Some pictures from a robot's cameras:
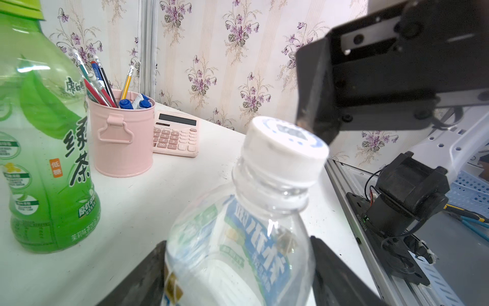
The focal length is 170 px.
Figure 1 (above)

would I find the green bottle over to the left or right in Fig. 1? Left.
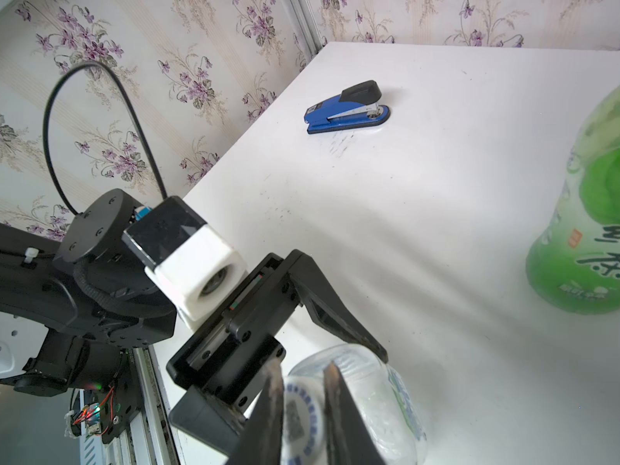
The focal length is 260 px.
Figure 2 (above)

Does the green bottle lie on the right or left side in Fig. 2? Right.
